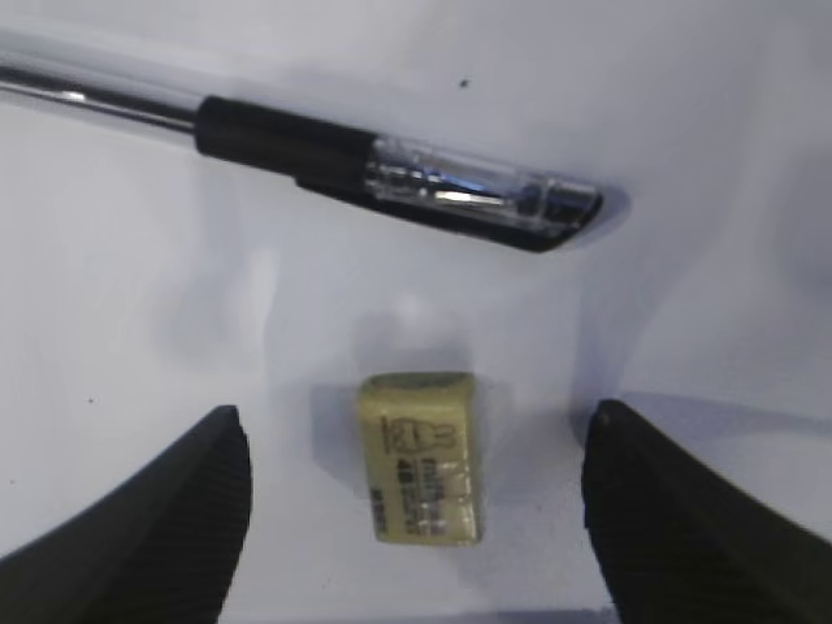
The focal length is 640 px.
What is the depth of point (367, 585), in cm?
14.9
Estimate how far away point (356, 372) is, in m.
0.130
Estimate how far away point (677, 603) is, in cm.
8.2
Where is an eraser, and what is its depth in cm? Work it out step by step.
Pixel: (423, 454)
Opposite edges: (415, 373), (423, 543)
Span in pixels = sqrt((423 - 415)^2 + (543 - 373)^2) = 170 px
Physical span ≈ 3.3 cm
Distance = focal length * physical span / span in pixels = 640 * 3.3 / 170 = 12.4 cm
